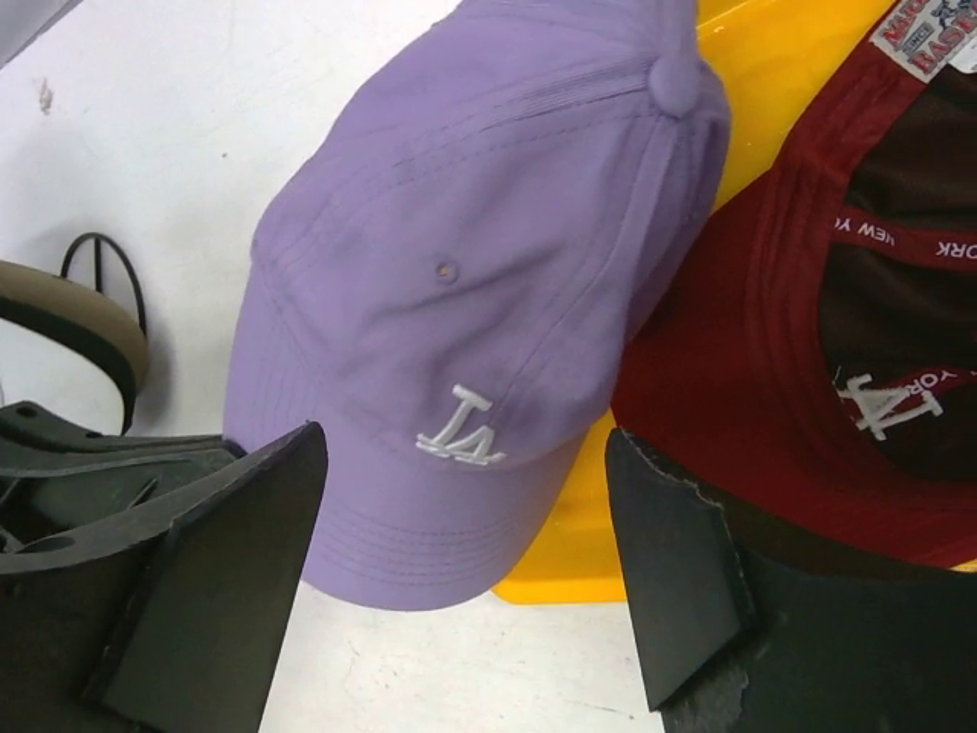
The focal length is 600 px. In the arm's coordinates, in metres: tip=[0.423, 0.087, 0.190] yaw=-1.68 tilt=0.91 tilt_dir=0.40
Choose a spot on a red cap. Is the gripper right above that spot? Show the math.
Red cap: at (825, 336)
Going straight down, the gripper lands at: (552, 412)
Error right in the picture ≈ 0.071 m
Error up in the picture ≈ 0.023 m
Picture right, in the arm's axes = (cos(yaw), sin(yaw)) = (cos(-1.68), sin(-1.68)) = (-0.109, -0.994)
Picture up, in the arm's axes = (-sin(yaw), cos(yaw)) = (0.994, -0.109)
Move = error right × picture right + error up × picture up = 0.071 × (-0.109, -0.994) + 0.023 × (0.994, -0.109) = (0.015, -0.073) m
Goal = tip + move = (0.423, 0.087) + (0.015, -0.073) = (0.438, 0.014) m
Distance to move = √(0.015² + (-0.073)²) = 0.075 m
Lined up (within 0.02 m)? 0.075 ≥ 0.02, so no
